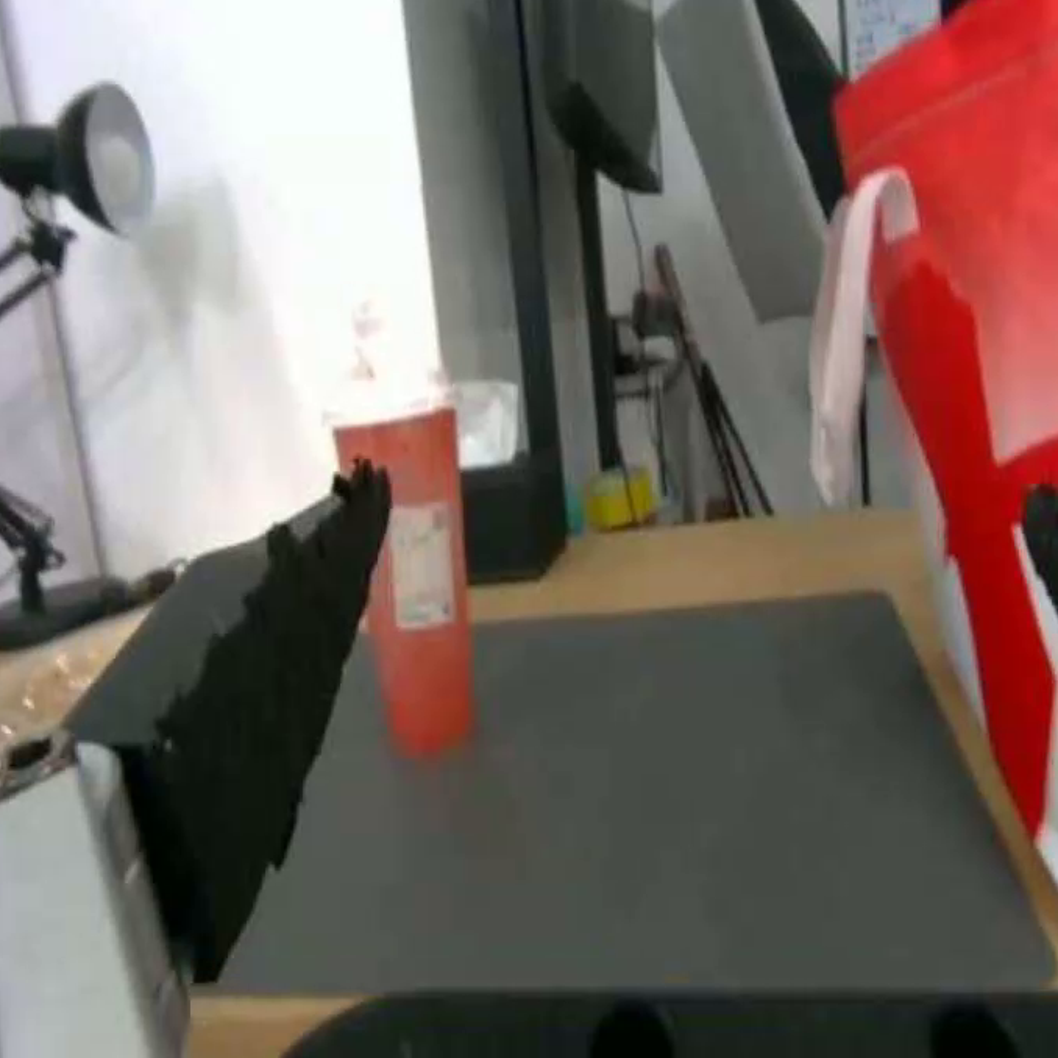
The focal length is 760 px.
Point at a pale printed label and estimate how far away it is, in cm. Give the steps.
Position in the image: (418, 529)
Edge pixels: (390, 568), (451, 565)
Apparent size = sqrt((451 - 390)**2 + (568 - 565)**2) = 61 px
True size ~ 3.7 cm
Depth = focal length * true size / apparent size = 760 * 3.7 / 61 = 46.1 cm
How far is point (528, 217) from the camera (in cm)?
106.8
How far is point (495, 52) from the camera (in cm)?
103.8
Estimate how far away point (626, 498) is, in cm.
119.1
